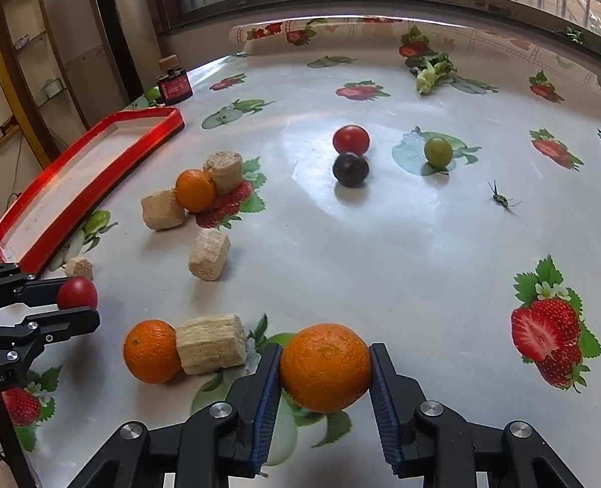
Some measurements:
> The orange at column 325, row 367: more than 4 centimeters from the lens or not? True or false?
True.
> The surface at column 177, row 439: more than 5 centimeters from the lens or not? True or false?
True.
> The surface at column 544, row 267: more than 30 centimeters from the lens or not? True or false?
False.
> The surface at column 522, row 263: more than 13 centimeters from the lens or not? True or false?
True.
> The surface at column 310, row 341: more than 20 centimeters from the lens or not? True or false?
False.
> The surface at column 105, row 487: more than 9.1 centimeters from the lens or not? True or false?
False.
